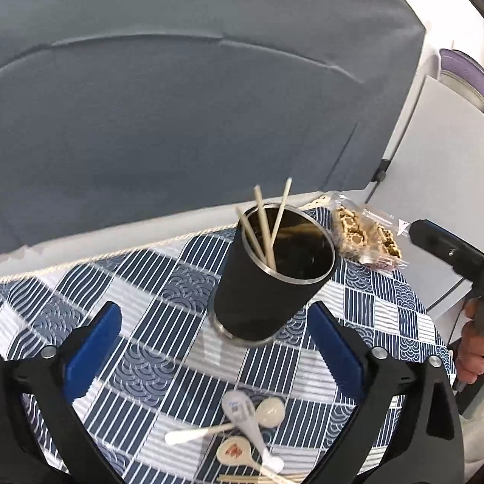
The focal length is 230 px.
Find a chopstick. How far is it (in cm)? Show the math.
Position in the image: (288, 184)
Opposite edges: (271, 246), (290, 177)
Apparent span = √((290 - 271)² + (246 - 177)²) = 72 px
Physical span ≈ 7.7 cm
Distance from the camera = focal length · physical span / apparent span = 230 · 7.7 / 72 = 24.6 cm
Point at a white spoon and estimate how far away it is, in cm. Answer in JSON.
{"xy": [271, 409], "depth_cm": 22.6}
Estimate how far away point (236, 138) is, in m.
0.353
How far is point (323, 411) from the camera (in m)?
0.232
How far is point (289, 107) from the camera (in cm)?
33.7
